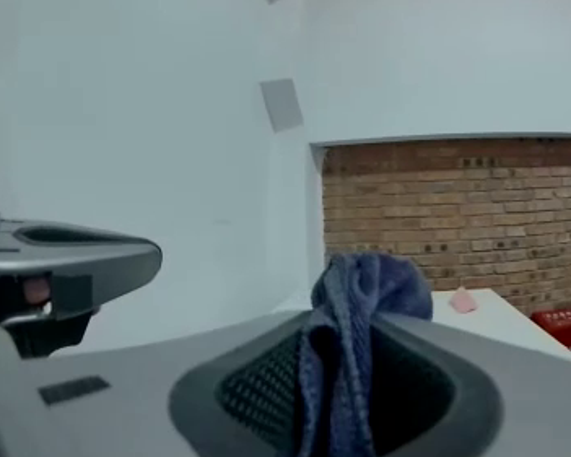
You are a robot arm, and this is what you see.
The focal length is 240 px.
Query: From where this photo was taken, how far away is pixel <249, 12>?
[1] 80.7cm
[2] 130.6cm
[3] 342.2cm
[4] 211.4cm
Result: 1
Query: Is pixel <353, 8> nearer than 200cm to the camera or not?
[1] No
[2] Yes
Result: 2
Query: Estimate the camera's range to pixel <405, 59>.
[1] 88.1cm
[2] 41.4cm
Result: 1
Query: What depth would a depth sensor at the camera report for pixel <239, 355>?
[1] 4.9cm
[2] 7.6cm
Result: 2
